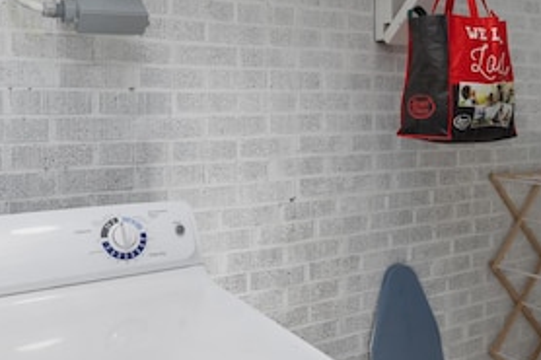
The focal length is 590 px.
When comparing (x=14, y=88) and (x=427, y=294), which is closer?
(x=14, y=88)

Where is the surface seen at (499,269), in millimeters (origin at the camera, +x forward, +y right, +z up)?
(2510, 924, -350)

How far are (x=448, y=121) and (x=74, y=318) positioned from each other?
114 cm

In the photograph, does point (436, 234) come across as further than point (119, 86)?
Yes

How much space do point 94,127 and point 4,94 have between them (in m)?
0.24

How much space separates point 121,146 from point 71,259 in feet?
1.37

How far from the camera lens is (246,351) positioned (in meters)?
1.02

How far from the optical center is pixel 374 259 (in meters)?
2.17

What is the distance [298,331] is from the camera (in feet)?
6.58

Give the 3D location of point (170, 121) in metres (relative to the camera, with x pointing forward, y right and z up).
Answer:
(1.69, -0.29, 0.17)

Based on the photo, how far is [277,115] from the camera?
1.89 metres

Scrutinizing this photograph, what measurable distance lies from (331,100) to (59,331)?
122 centimetres

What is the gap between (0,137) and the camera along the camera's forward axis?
1.45 metres

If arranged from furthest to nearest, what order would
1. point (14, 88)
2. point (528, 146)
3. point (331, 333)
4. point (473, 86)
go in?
point (528, 146)
point (331, 333)
point (473, 86)
point (14, 88)

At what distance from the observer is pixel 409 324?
222 cm

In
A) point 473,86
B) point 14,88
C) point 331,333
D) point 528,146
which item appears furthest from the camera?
point 528,146

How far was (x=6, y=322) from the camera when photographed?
1.13m

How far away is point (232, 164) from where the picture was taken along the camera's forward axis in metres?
1.81

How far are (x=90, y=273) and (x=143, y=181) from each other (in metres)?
0.40

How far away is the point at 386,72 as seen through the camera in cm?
212

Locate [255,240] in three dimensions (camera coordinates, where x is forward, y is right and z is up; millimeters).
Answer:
(1891, -51, -182)

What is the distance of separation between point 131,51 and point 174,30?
147 mm
